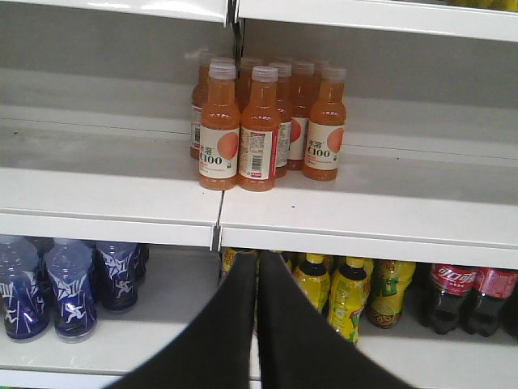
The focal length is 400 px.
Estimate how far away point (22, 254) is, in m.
0.656
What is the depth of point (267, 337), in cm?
8.5
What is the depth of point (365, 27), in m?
0.440
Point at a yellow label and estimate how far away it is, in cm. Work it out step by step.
Pixel: (350, 293)
Opposite edges: (329, 303), (361, 310)
Size in pixels = sqrt((361 - 329)^2 + (310 - 303)^2) = 33 px
Physical size ≈ 5.5 cm
Depth = focal length * physical size / size in pixels = 400 * 5.5 / 33 = 66.7 cm
